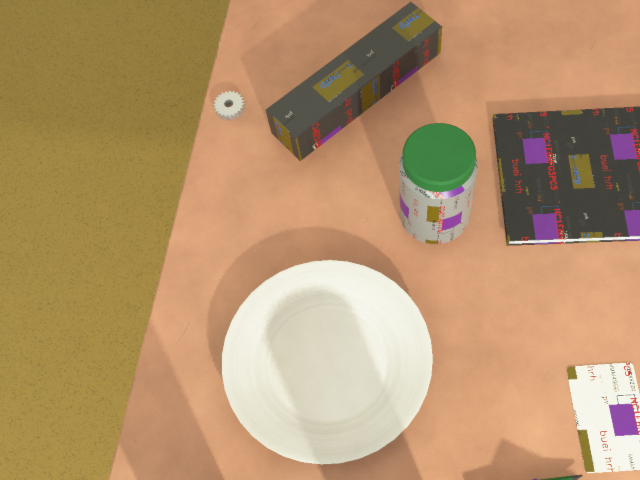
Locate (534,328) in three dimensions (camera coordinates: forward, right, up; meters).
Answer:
(0.688, 0.182, -0.075)

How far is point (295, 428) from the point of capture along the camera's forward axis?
2.164ft

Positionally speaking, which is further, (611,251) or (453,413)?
(611,251)

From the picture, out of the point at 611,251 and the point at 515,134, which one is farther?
the point at 515,134

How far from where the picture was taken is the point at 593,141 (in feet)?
2.465

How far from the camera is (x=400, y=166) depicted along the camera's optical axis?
2.182 feet

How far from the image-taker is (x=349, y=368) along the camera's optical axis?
0.683 metres

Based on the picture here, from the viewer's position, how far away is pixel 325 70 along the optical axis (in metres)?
0.775

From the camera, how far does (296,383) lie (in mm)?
682

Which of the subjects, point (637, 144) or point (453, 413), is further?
point (637, 144)

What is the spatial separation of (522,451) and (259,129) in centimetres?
38.9

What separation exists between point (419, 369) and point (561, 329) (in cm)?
12.9

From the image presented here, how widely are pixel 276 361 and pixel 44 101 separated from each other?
4.286 feet

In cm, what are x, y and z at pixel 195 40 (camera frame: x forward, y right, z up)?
(182.9, -28.1, 45.1)

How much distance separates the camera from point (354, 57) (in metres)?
0.779

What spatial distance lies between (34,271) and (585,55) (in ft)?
3.874

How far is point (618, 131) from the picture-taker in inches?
29.67
